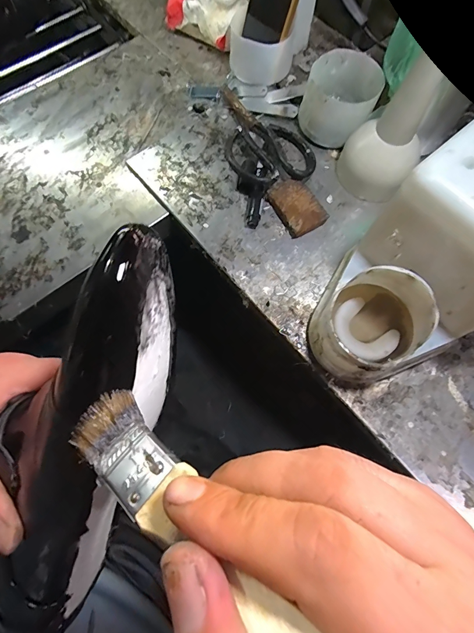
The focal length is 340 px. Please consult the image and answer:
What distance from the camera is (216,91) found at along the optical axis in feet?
1.583

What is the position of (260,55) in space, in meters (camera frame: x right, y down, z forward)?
(0.031, -0.342, 0.440)

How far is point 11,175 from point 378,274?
0.465 m

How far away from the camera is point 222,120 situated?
46.2 cm

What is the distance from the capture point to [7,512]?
0.159 metres

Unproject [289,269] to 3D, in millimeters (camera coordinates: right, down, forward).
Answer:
(61, -55, 392)

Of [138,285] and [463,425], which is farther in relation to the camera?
[463,425]

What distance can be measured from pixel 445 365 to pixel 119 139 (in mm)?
493

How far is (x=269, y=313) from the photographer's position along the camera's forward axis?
0.375 metres

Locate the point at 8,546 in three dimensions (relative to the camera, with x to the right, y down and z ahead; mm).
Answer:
(-105, 105, 154)

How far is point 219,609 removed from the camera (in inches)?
3.23

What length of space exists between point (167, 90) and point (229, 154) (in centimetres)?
18.0

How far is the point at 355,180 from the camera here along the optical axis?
1.366 feet

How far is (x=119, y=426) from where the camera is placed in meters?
0.134

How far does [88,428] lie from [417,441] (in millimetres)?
325

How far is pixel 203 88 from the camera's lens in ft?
1.599

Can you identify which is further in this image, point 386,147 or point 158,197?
point 158,197

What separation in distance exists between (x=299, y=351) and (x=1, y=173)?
0.442 m

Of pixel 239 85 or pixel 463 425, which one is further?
pixel 239 85

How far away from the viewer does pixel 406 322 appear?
1.146ft

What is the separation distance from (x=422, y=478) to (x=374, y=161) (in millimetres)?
346

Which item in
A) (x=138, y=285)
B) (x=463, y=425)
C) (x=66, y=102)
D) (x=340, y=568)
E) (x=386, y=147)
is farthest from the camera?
(x=66, y=102)

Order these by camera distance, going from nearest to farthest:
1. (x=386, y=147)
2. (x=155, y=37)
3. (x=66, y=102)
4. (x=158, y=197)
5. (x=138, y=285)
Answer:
(x=138, y=285), (x=386, y=147), (x=158, y=197), (x=66, y=102), (x=155, y=37)
